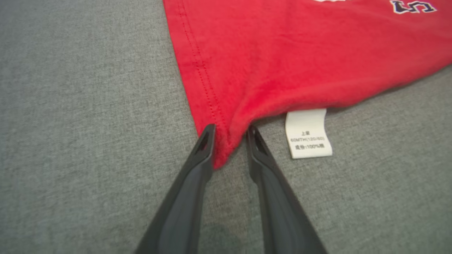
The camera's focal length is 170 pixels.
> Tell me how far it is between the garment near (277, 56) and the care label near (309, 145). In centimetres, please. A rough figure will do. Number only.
7
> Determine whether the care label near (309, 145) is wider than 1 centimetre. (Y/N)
Y
